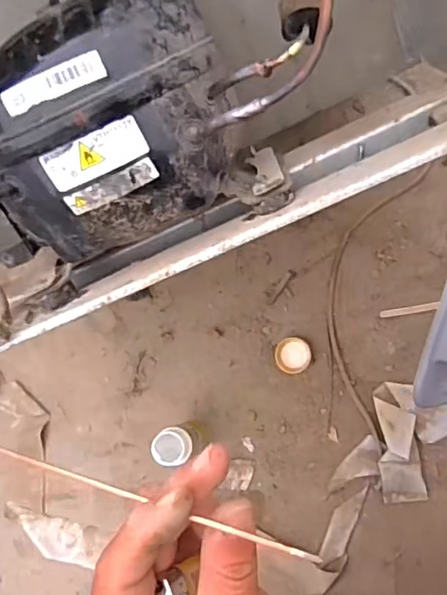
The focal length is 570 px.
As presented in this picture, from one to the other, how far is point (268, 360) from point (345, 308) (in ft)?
0.43

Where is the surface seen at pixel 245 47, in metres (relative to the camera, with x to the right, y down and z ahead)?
(0.021, -0.193, 0.472)

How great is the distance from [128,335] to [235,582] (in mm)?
629

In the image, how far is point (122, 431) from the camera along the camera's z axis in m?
0.84

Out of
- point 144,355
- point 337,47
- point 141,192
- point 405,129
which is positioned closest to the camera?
point 141,192

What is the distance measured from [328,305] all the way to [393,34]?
37.9 cm

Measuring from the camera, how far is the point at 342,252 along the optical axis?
78.5 centimetres

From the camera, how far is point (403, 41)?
0.50m

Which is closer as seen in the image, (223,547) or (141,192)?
(223,547)

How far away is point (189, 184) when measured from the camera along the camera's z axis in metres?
0.37

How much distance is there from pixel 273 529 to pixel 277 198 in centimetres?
54.6

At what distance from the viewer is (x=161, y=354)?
2.736 feet

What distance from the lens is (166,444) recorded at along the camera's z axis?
71.8cm

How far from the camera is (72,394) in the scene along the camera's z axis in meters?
0.86

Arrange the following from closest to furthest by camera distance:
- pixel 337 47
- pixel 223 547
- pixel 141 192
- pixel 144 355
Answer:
pixel 223 547 → pixel 141 192 → pixel 337 47 → pixel 144 355

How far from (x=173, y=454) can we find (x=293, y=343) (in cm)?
21.9

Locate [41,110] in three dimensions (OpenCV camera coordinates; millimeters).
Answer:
(-96, -100, 340)

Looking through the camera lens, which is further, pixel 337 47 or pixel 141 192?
pixel 337 47

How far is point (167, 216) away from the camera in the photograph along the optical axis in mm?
383

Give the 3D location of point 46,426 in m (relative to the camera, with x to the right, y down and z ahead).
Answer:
(-0.254, 0.195, 0.861)

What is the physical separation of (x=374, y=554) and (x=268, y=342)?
1.080ft

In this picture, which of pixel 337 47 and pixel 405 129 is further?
pixel 337 47

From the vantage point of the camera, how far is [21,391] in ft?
2.86
